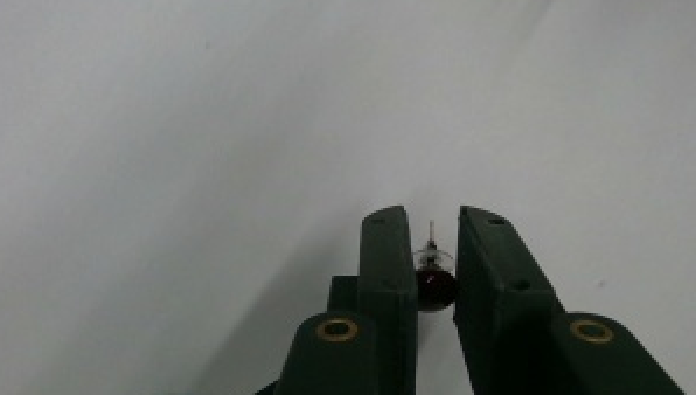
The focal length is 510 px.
How far off is point (75, 204) from whoever took this picture?
The depth is 5.3 inches.
delta depth point (349, 10) vs point (463, 300)?
2.8 inches, approximately.
How far from the camera would you say point (253, 363) is?
4.8 inches from the camera.
Give me the range from the camera to point (199, 213).
Approximately 5.3 inches.
What's the camera's distance to point (89, 92)?
Around 5.8 inches.
Is point (349, 106) more than 3 inches from where the picture was taken?
yes
